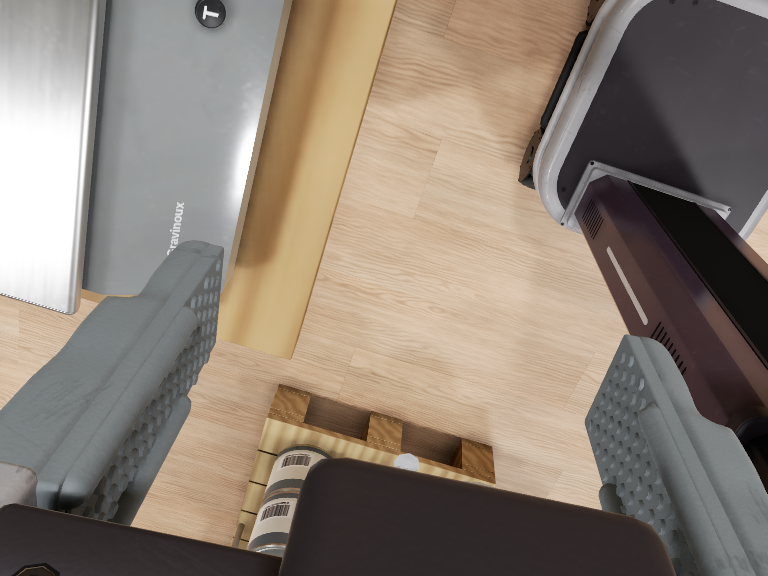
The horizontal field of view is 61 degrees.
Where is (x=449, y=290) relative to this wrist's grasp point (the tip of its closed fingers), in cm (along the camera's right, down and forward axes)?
(14.8, -0.6, 137.9)

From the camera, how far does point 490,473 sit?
166.1 centimetres

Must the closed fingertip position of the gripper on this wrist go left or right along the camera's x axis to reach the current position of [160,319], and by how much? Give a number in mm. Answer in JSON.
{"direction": "left", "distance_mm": 49}

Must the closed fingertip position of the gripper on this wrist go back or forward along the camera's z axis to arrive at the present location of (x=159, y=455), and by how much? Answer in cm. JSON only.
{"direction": "back", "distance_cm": 3.5}

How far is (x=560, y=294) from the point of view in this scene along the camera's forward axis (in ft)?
4.979

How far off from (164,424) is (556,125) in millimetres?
1143

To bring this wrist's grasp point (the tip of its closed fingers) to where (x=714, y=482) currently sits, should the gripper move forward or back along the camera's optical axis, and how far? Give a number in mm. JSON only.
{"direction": "back", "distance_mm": 47}

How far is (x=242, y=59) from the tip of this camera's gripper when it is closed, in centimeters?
31.5

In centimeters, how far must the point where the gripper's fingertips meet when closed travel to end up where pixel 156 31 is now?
31.2

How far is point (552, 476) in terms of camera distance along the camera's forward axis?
1790 mm

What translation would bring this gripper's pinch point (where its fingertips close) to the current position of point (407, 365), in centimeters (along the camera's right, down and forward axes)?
(5.3, 18.5, 149.2)

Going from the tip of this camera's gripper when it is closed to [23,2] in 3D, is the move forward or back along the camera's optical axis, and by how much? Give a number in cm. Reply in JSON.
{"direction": "forward", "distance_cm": 19.6}

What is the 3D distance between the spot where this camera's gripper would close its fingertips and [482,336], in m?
1.456

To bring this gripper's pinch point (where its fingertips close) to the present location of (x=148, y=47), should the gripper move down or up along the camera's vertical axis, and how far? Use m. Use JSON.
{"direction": "up", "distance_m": 0.155}

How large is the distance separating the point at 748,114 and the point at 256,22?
945 mm

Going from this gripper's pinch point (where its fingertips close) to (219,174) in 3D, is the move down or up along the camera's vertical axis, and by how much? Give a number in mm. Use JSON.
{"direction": "up", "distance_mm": 91}

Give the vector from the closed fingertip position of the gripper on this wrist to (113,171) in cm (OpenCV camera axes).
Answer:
(-18.2, -8.7, 26.1)

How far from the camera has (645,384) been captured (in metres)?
0.136

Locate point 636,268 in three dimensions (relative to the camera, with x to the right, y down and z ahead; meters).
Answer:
(0.326, -0.025, 0.835)

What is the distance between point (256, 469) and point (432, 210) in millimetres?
811
